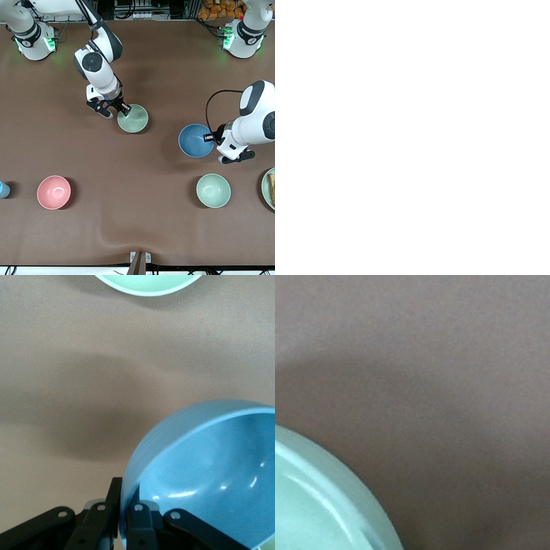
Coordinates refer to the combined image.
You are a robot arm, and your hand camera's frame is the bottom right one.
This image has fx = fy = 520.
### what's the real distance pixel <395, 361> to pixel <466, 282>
My estimate is 36 mm.

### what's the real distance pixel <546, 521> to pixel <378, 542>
My estimate is 69 mm.

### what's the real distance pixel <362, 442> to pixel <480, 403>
My estimate is 45 mm.

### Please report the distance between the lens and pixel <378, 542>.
137 mm or so.

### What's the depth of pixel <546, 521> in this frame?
It's roughly 179 mm from the lens.

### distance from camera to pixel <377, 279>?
About 177 mm from the camera.

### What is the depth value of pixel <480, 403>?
Estimated at 177 mm.

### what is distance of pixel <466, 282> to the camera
Estimated at 171 mm.

